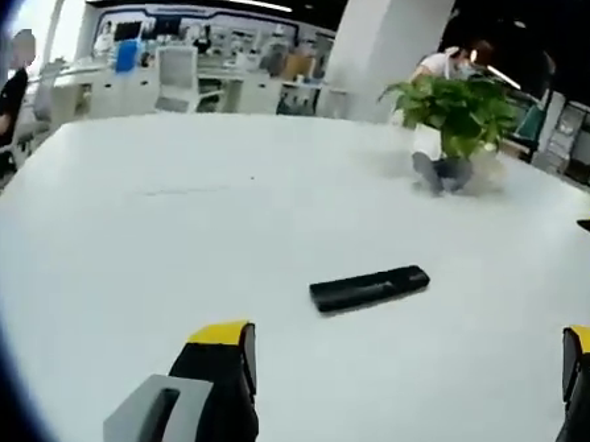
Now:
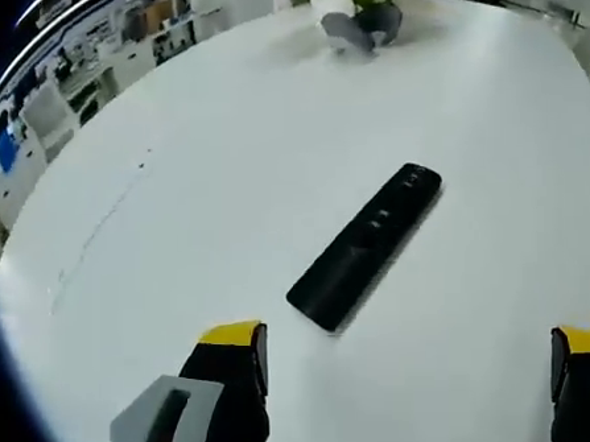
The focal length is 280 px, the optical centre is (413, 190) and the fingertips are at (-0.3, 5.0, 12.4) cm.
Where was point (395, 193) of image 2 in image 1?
[399, 276]
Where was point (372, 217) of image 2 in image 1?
[378, 278]
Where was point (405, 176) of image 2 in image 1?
[411, 272]
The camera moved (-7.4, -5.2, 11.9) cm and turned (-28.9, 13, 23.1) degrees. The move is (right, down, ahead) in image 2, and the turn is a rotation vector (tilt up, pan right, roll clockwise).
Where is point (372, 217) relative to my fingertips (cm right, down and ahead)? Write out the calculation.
Match in image 1: (378, 278)
Lens distortion: too large to triangulate
Depth ≈ 20.2 cm
Right of the camera = (x − centre x) × depth ÷ focal length = (372 − 413) × 20.2 ÷ 280 = -3.0 cm
Down from the camera = (y − centre y) × depth ÷ focal length = (217 − 190) × 20.2 ÷ 280 = 1.9 cm
From the fingertips = (right, down, depth) − fingertips = (-3.0, 1.9, 20.2) − (-0.3, 5.0, 12.4) = (-2.7, -3.1, 7.8) cm
Between the fingers? no
